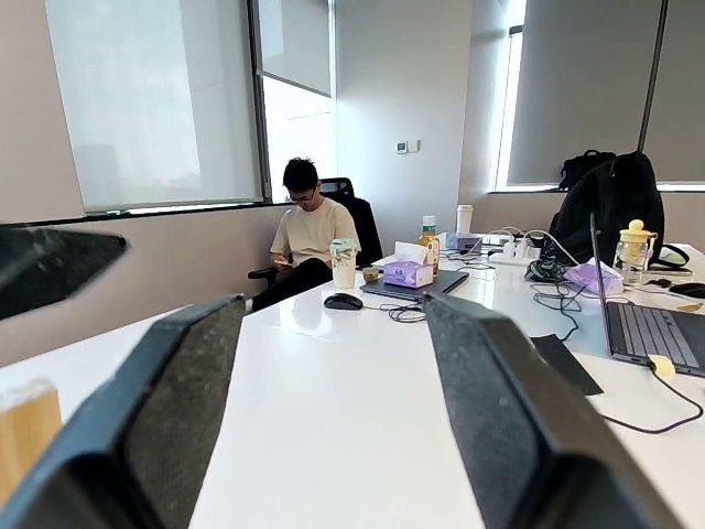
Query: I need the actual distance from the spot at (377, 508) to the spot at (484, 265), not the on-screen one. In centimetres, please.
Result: ~104 cm
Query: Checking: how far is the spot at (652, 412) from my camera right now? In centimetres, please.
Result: ~45 cm
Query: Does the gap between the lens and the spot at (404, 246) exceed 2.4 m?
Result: No
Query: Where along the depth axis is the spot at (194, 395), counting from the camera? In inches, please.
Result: ~3 in
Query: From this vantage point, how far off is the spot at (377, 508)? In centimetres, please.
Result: ~33 cm
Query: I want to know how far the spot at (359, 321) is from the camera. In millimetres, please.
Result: ~778 mm
